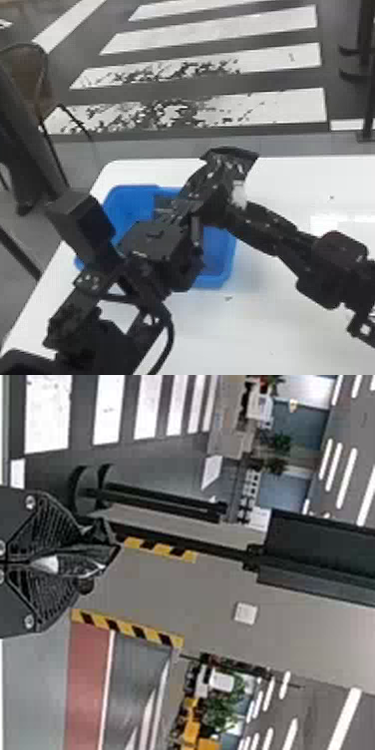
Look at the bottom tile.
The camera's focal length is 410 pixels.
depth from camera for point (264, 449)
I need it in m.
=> 10.82
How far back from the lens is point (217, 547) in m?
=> 1.64
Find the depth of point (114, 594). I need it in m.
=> 2.67
